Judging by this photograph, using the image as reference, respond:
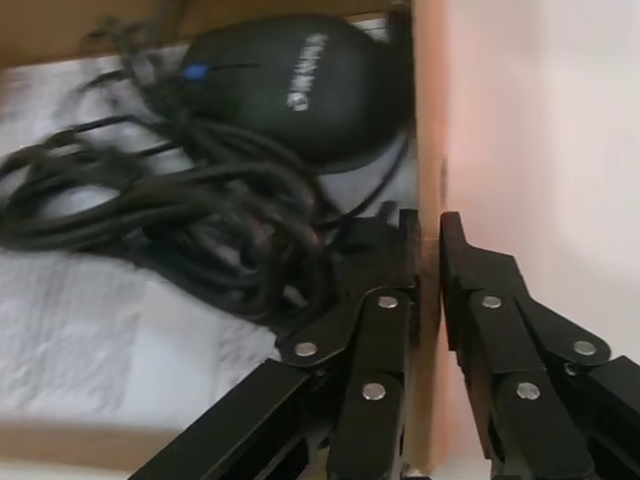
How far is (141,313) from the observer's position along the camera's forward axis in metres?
0.232

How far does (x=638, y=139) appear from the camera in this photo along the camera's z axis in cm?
16.8

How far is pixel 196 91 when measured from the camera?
0.205 metres

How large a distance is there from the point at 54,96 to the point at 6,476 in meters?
0.169

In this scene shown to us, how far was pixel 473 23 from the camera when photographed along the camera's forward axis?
0.202 meters

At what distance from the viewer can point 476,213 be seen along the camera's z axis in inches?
7.41

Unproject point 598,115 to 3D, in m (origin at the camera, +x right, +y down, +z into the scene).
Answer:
(0.094, -0.042, 0.175)

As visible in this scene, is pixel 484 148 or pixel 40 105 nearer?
pixel 484 148

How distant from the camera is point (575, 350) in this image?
94 millimetres

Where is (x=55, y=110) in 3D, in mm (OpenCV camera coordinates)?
(-120, -60, 273)

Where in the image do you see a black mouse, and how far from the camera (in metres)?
[298, 79], 0.190 metres

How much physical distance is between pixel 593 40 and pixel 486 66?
0.038 m

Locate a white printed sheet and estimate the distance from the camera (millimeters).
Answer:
(48,324), 249 millimeters

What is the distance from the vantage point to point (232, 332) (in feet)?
0.697

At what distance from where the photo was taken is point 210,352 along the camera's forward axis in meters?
0.215

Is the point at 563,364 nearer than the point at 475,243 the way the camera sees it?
Yes

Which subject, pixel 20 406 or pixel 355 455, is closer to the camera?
pixel 355 455

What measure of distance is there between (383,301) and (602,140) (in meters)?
0.109

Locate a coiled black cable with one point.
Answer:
[149, 215]

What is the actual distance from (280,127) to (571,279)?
109 millimetres
